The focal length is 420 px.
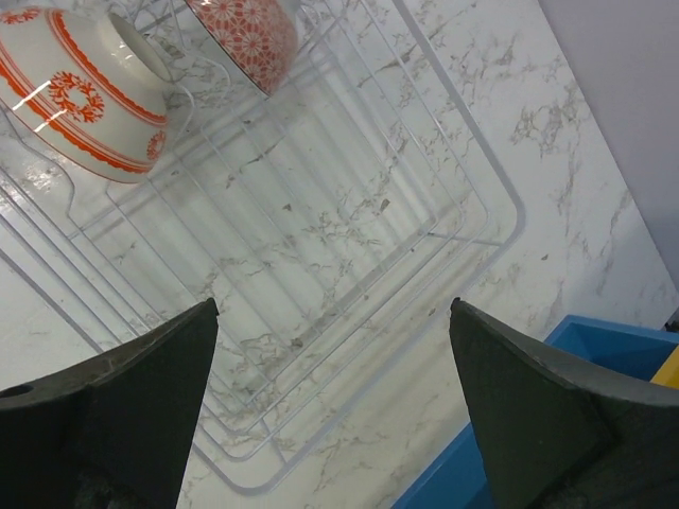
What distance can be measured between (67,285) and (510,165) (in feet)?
1.517

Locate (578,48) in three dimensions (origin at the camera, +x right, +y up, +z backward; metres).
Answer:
(0.290, 0.250, -0.495)

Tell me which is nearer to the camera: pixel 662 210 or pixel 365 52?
pixel 365 52

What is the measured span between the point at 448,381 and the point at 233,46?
385 mm

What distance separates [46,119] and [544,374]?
0.816 ft

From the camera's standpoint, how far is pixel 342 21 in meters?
0.402

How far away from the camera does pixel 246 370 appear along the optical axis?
14.85 inches

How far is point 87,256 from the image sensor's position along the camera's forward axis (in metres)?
0.329

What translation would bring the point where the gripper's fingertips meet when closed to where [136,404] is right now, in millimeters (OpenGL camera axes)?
(-42, -12, 59)

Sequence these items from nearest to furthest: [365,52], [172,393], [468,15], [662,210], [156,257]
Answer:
[172,393], [156,257], [365,52], [468,15], [662,210]

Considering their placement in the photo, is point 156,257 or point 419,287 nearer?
point 156,257

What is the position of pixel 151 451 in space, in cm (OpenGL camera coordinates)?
(-4.4, -4.6, -9.7)

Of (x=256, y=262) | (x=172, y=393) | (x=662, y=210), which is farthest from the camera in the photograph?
(x=662, y=210)

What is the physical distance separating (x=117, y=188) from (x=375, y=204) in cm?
23.3

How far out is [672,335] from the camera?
0.410m

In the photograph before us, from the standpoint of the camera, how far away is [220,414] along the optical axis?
37.0 cm

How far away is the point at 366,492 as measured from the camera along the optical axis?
42.4 cm

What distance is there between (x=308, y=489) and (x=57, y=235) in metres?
0.319

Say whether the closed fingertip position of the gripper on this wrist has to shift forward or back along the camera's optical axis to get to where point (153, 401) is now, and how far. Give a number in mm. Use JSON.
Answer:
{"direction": "back", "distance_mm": 50}

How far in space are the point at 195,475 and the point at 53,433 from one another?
1.154 ft

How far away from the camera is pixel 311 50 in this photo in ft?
1.283

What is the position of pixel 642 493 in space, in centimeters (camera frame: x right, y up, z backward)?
(4.5, -3.5, -6.1)

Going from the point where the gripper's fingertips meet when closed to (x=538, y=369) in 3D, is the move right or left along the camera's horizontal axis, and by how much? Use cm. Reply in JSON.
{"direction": "right", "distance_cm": 4.4}

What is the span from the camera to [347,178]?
40.8cm

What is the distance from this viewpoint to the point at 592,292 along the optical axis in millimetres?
537

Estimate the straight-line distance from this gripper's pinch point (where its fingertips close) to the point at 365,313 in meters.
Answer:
0.274

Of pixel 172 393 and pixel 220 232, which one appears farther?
pixel 220 232
